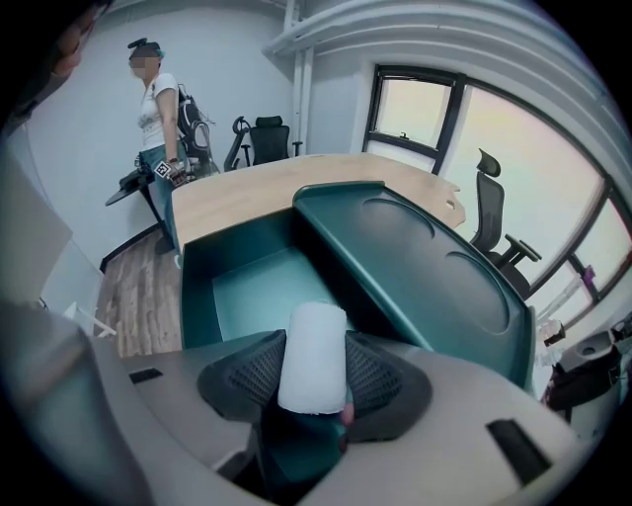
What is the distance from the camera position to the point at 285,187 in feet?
1.143

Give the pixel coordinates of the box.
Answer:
(197,288)

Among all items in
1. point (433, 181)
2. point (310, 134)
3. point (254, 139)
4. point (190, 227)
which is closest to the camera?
point (190, 227)

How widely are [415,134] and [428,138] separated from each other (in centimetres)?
14.5

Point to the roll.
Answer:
[314, 361]

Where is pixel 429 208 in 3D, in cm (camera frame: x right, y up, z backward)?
(31.4, 13.1, -34.5)

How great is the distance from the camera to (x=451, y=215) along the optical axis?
0.338 metres

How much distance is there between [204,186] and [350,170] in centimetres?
50.6

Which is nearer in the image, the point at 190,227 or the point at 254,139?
the point at 190,227

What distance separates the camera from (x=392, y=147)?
1.374 metres

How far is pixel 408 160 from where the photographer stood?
1335 mm

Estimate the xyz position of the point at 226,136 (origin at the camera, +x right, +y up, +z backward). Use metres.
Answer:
(-1.070, 1.406, -1.327)

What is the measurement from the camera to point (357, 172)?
0.506 metres

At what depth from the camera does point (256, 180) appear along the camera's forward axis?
386 mm

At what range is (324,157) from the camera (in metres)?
0.684

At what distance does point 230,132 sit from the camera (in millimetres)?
1327

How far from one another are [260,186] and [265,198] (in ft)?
0.273

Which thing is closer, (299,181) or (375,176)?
(299,181)

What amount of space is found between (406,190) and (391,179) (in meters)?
0.100
